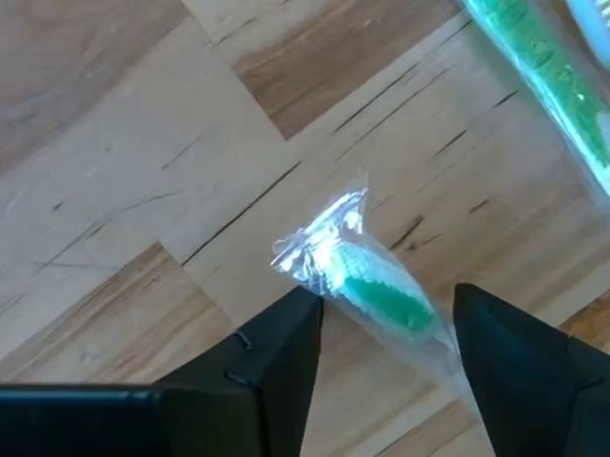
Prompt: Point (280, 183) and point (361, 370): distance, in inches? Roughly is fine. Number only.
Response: 2

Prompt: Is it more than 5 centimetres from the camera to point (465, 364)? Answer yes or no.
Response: Yes.

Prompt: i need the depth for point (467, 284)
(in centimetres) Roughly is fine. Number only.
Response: 9

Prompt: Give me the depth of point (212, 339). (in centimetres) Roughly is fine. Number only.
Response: 10

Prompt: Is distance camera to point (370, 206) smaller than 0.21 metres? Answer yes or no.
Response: Yes.

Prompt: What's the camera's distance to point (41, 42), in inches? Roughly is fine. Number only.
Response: 3

